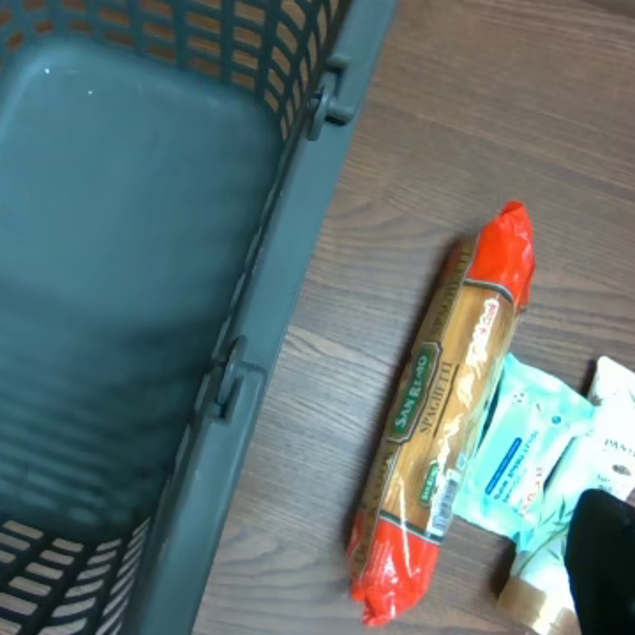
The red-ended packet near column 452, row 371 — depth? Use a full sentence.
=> In this image, the depth of the red-ended packet near column 452, row 371 is roughly 40.8 cm.
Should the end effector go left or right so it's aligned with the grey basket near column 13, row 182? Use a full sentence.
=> Compared with the jaws, the grey basket near column 13, row 182 is off to the left.
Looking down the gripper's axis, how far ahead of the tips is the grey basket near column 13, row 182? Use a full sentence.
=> For the fingertips to be even with the grey basket near column 13, row 182, the arm must advance 37.4 cm.
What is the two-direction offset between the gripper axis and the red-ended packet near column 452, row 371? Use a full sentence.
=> To line the gripper up with the red-ended packet near column 452, row 371 in its own frame, it should move 14.0 cm to the right and 14.1 cm down.
